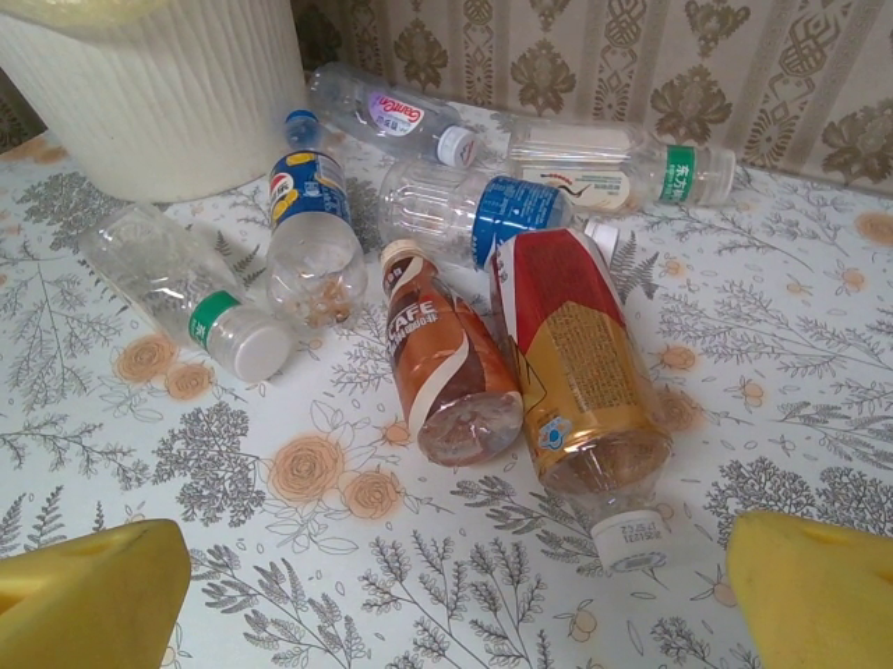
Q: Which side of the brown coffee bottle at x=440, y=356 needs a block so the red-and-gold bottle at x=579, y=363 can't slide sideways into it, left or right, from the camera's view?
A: right
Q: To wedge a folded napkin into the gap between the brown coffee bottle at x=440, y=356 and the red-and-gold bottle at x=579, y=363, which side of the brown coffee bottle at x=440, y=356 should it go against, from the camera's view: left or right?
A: right
